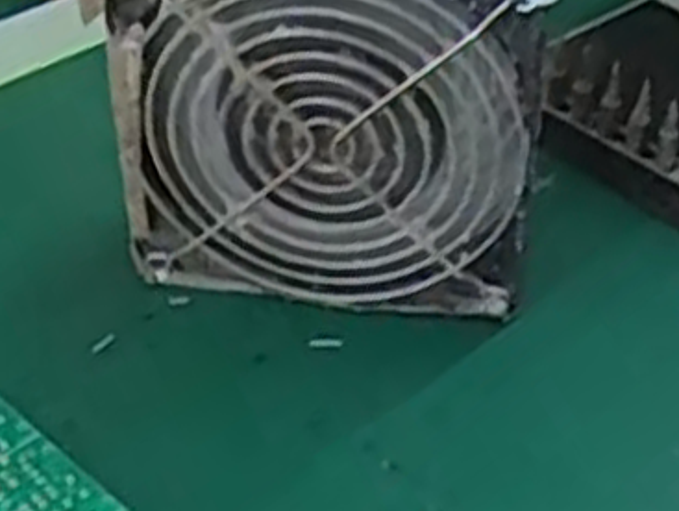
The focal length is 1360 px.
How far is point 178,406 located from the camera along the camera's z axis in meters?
0.389

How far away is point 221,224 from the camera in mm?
410

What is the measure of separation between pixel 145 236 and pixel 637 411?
0.515 feet

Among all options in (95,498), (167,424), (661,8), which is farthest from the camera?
(661,8)

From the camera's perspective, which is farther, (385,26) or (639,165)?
(639,165)

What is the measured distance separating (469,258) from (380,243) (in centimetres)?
2.7

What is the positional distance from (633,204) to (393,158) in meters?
0.112

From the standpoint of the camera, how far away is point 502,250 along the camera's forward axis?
16.02 inches

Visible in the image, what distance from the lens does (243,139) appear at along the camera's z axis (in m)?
0.389

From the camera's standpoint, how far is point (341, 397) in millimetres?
391

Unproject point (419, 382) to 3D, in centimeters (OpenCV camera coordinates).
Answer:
(2.3, 3.7, 39.7)

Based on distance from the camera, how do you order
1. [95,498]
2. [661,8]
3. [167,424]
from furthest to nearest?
[661,8] → [167,424] → [95,498]

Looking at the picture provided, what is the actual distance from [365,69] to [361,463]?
0.352 ft

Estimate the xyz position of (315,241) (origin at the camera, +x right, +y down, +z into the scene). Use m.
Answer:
(-0.007, -0.004, 0.409)

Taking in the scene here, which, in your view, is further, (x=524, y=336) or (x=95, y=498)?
(x=524, y=336)

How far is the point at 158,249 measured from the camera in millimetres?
425

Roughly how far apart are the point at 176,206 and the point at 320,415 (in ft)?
0.250

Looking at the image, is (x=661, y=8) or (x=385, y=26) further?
(x=661, y=8)

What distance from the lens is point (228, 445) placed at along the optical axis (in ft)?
1.233

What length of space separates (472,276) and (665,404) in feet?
0.226

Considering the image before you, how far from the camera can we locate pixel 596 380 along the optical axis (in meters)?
0.399

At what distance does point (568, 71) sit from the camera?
468mm

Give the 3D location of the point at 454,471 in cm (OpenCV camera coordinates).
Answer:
(3.2, 6.0, 37.6)
